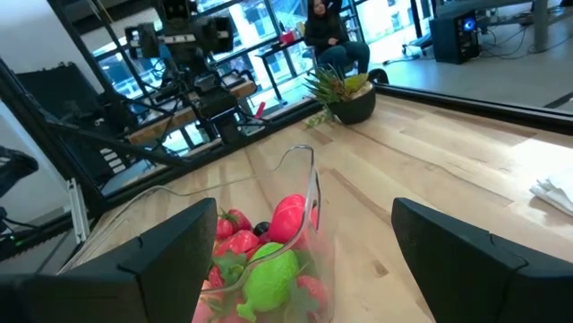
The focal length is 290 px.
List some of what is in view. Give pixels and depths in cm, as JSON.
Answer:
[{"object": "seated person", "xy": [324, 26], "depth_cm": 285.3}]

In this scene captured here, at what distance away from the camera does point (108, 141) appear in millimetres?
668

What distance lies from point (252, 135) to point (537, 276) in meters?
0.70

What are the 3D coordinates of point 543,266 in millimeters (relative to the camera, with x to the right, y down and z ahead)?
(56, 23, 62)

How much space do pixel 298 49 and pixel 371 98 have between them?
3.30 meters

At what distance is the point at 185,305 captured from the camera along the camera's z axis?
75 millimetres

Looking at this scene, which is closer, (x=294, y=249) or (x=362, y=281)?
(x=294, y=249)

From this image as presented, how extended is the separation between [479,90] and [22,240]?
115.40 inches

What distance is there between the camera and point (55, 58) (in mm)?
3493

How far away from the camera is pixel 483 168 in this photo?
34.1 centimetres

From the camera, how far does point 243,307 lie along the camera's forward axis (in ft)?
0.70

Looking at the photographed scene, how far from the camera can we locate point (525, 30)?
10.612 feet

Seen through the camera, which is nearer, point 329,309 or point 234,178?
point 329,309

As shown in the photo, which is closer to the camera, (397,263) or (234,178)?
(397,263)

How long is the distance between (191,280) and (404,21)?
15.266 feet

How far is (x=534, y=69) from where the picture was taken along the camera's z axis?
235.8cm

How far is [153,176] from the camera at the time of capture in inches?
29.89

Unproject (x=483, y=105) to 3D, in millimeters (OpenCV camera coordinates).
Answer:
(299, -83, 434)
